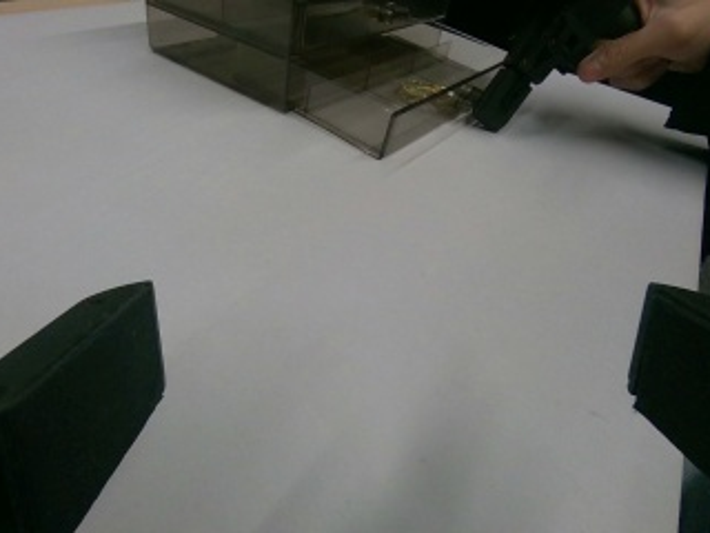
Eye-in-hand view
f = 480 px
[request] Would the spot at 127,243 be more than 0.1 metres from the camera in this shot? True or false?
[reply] true
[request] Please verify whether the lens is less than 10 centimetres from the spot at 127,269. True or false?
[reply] false
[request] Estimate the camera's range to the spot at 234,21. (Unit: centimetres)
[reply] Depth: 30.4 centimetres.
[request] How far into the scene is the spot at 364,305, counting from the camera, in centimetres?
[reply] About 19.8 centimetres from the camera.
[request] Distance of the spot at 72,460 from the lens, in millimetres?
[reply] 65 millimetres from the camera.
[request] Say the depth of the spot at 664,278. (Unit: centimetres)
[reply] Roughly 25.4 centimetres.
